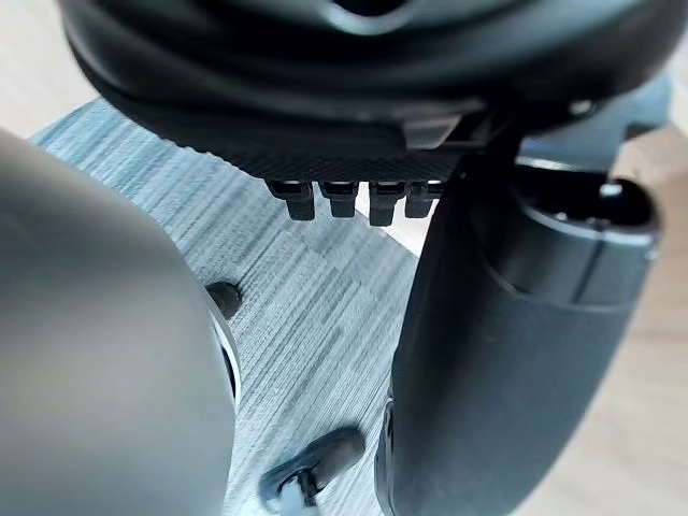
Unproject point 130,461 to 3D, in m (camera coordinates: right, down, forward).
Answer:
(-0.073, 0.060, 0.102)

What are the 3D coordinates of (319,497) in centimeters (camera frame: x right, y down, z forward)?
(-6.6, 38.4, 55.0)

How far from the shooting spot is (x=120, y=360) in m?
0.10

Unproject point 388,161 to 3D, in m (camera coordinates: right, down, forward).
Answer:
(0.006, -0.022, 0.062)

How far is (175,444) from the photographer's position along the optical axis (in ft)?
0.39

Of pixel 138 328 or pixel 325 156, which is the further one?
pixel 138 328

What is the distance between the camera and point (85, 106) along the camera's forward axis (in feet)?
1.70

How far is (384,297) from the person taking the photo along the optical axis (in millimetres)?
620

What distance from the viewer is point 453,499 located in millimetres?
65

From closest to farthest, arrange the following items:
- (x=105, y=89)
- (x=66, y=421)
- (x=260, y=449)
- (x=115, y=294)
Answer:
(x=105, y=89), (x=66, y=421), (x=115, y=294), (x=260, y=449)

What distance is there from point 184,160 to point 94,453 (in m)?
0.57

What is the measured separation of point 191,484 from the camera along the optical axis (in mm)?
129

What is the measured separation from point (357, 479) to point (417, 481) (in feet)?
1.97

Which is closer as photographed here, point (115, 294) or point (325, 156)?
point (325, 156)

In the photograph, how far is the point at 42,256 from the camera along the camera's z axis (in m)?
0.09

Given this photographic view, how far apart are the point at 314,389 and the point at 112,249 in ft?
1.65

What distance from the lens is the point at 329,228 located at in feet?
1.99

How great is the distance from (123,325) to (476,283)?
0.11m

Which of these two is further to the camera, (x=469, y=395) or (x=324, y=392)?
(x=324, y=392)

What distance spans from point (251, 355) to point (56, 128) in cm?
46.7

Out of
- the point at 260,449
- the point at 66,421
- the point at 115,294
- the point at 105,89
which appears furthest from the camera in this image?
the point at 260,449

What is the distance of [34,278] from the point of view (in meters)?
0.09

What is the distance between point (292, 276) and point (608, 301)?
1.831 ft
